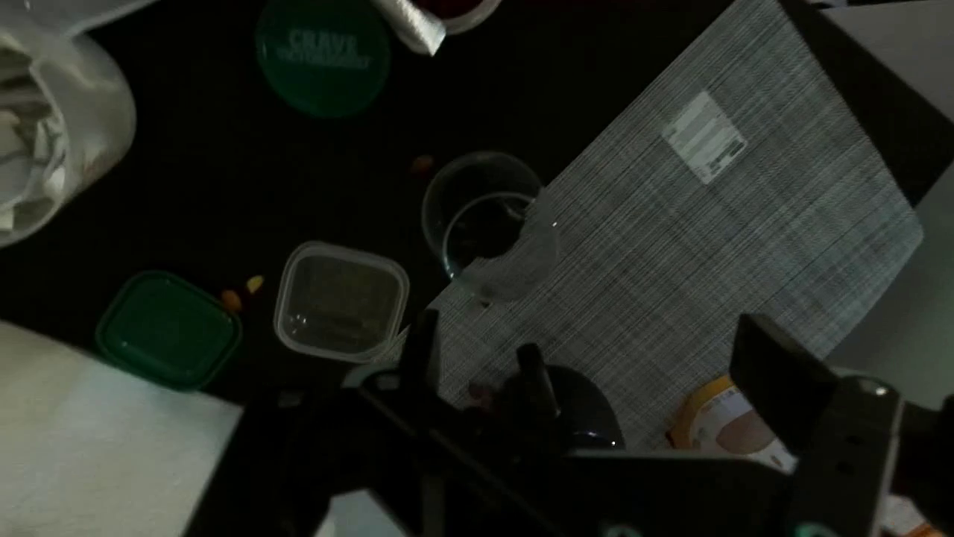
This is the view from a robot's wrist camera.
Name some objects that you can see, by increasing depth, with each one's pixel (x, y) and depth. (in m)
green round lid: [325, 58], 0.364 m
clear glass cup: [489, 220], 0.376 m
white paper towel: [88, 447], 0.385 m
black glossy object: [560, 405], 0.405 m
green square lid: [160, 328], 0.424 m
clear square plastic container: [335, 302], 0.432 m
gray woven placemat: [808, 225], 0.465 m

